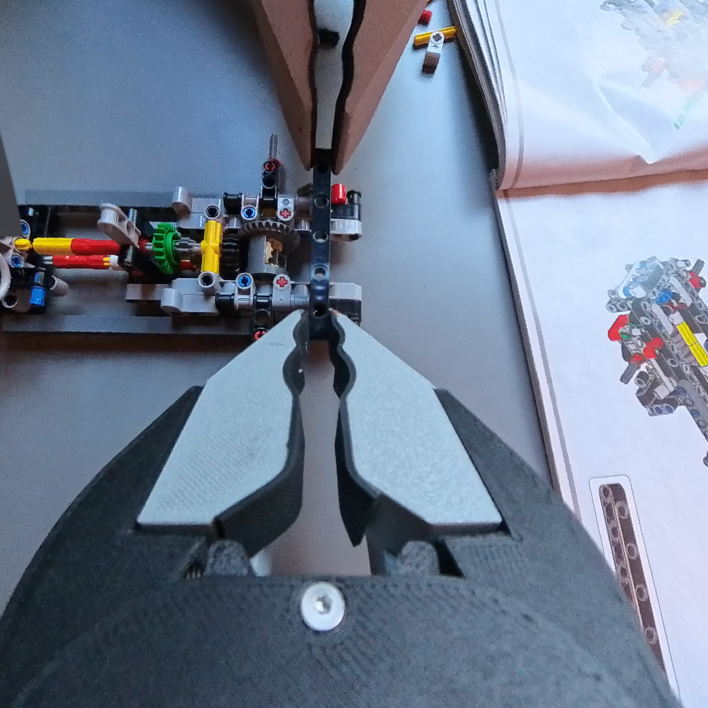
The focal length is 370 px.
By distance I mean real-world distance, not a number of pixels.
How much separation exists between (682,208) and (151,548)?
261 mm

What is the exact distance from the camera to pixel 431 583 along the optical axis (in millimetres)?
54

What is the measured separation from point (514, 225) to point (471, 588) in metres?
0.180

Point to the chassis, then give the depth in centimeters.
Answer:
(214, 255), 15.4 centimeters

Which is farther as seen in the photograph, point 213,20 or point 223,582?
point 213,20

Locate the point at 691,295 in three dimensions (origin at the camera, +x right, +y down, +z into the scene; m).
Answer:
(0.158, -0.028, 0.191)

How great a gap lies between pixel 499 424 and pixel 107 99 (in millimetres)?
269

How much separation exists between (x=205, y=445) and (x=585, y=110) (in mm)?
230

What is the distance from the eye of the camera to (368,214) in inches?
7.56

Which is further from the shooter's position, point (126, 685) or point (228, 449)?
point (228, 449)

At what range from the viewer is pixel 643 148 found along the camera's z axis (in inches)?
7.40

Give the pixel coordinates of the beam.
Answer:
(320, 255)

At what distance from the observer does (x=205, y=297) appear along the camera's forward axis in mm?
156

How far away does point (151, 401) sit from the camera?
168 mm

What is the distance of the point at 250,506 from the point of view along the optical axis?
65 mm

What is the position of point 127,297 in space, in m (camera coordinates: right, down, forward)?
(-0.107, -0.027, 0.163)

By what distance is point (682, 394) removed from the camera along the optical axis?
0.183 metres

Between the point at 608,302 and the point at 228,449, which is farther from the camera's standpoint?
the point at 608,302

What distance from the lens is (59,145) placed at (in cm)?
18.6
